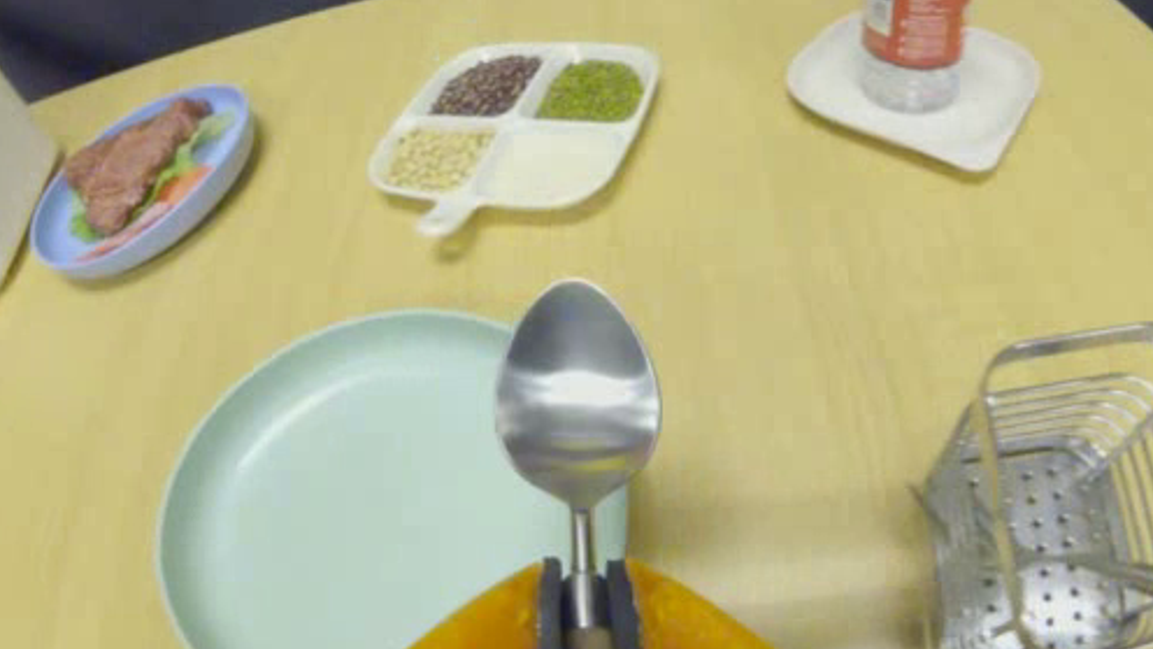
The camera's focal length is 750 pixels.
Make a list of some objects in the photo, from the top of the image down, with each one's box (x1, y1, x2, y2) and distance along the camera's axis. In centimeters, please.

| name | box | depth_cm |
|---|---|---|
| white divided dish | [786, 12, 1041, 172] | 40.6 |
| white divided dish | [367, 42, 660, 237] | 42.4 |
| blue plate | [30, 84, 256, 281] | 44.1 |
| meat steak | [63, 98, 212, 237] | 45.7 |

